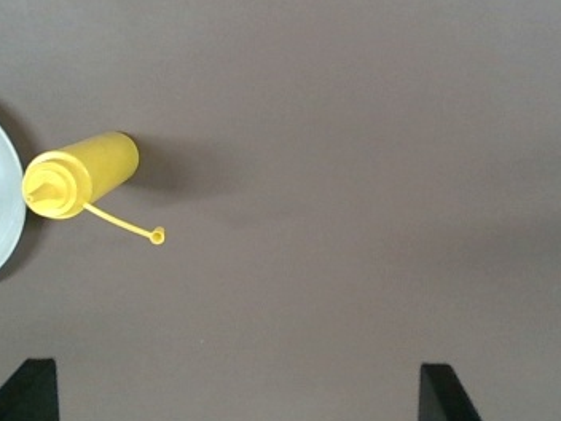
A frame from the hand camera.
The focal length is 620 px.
Operator: Which one is closer to the lens, pixel <37, 190> or pixel <262, 273>, in this image? Answer in JSON.
Robot: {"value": "pixel <37, 190>"}
Operator: How far does pixel <322, 236> lie from the point of view of this shot? (Unit: millimeters) Answer in JSON.
Robot: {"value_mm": 572}
Operator: How far is pixel <142, 316> from me, looking through this camera? (Unit: millimeters) Answer in JSON.
Robot: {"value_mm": 598}
Operator: Estimate how far from the lens pixel <381, 193> is. (Unit: millimeters) Answer in JSON.
Robot: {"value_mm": 560}
Operator: Is the gap between the camera and pixel <110, 284> smaller than 400 millimeters? Answer in JSON.
Robot: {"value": false}
Operator: For this image, determine the depth of pixel <360, 303>. (Unit: millimeters) Answer in JSON.
Robot: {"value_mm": 588}
Operator: Compute the norm of the vector from pixel <37, 190> to pixel <381, 193>. (Unit: millimeters) Answer in JSON.
Robot: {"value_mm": 293}
